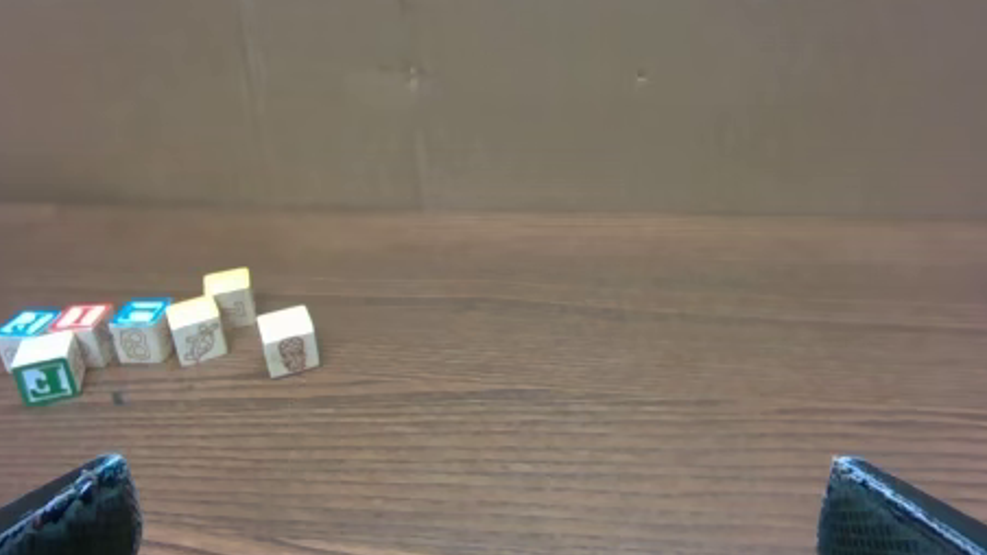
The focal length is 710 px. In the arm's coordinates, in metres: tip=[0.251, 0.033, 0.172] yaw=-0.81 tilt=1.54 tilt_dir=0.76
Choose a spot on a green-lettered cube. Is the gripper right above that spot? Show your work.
Green-lettered cube: at (46, 370)
Where the gripper would land: below the picture
Offset right in the picture ≈ -0.262 m
Offset up in the picture ≈ 0.267 m
Picture right, in the arm's axes = (cos(yaw), sin(yaw)) = (cos(-0.81), sin(-0.81)) = (0.689, -0.724)
Picture up, in the arm's axes = (-sin(yaw), cos(yaw)) = (0.724, 0.689)
Move = offset right · picture right + offset up · picture up = -0.262 · (0.689, -0.724) + 0.267 · (0.724, 0.689) = (0.013, 0.374) m
New position = tip + move = (0.251, 0.033) + (0.013, 0.374) = (0.264, 0.407) m
Length of the move = √(0.013² + 0.374²) = 0.374 m
Lined up (within 0.02 m)? 0.374 ≥ 0.02, so no
